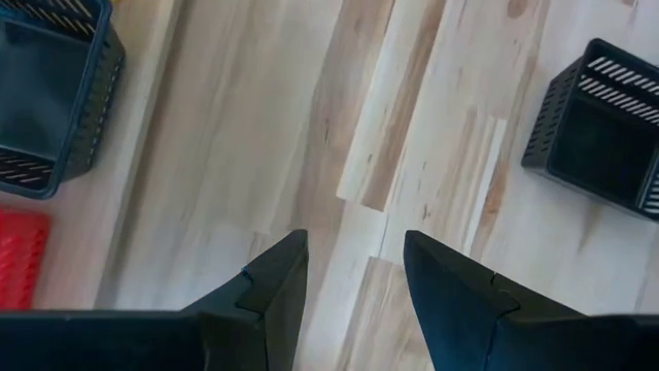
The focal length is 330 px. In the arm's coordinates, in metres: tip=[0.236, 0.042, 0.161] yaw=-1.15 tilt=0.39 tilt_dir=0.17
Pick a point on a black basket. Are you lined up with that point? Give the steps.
Black basket: pixel (63, 53)
Going straight down, the gripper lands at: (323, 217)
Error right in the picture ≈ -0.186 m
Error up in the picture ≈ 0.118 m
Picture right, in the arm's axes = (cos(yaw), sin(yaw)) = (cos(-1.15), sin(-1.15)) = (0.408, -0.913)
Picture up, in the arm's axes = (-sin(yaw), cos(yaw)) = (0.913, 0.408)
Move = error right * picture right + error up * picture up = -0.186 * (0.408, -0.913) + 0.118 * (0.913, 0.408) = (0.032, 0.218) m
Target = tip + move = (0.236, 0.042) + (0.032, 0.218) = (0.268, 0.260) m
Length of the move = sqrt(0.032^2 + 0.218^2) = 0.220 m
Lined up (within 0.02 m)? 0.220 >= 0.02, so no
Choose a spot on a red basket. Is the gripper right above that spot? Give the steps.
Red basket: pixel (22, 277)
Going straight down, the gripper lands at: (323, 217)
Error right in the picture ≈ -0.192 m
Error up in the picture ≈ -0.033 m
Picture right, in the arm's axes = (cos(yaw), sin(yaw)) = (cos(-1.15), sin(-1.15)) = (0.408, -0.913)
Picture up, in the arm's axes = (-sin(yaw), cos(yaw)) = (0.913, 0.408)
Move = error right * picture right + error up * picture up = -0.192 * (0.408, -0.913) + (-0.033) * (0.913, 0.408) = (-0.108, 0.162) m
Target = tip + move = (0.236, 0.042) + (-0.108, 0.162) = (0.128, 0.204) m
Length of the move = sqrt((-0.108)^2 + 0.162^2) = 0.195 m
Lined up (within 0.02 m)? 0.195 >= 0.02, so no
